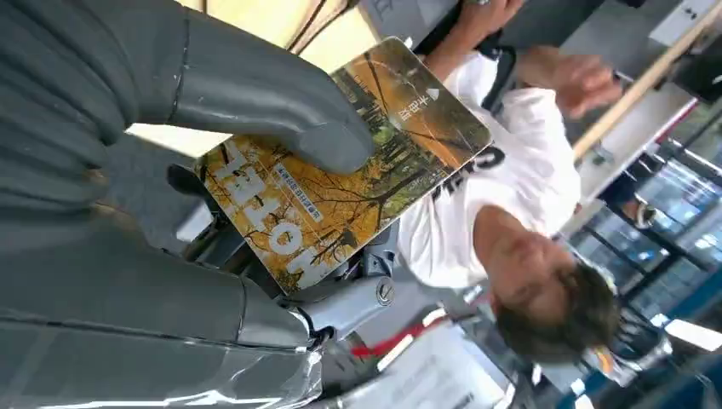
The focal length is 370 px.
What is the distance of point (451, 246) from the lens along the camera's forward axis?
0.788 m

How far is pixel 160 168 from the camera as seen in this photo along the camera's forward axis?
139.8 cm

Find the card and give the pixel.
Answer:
(366, 179)

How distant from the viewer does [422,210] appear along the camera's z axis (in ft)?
2.567

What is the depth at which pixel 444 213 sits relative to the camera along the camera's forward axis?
79.3 centimetres
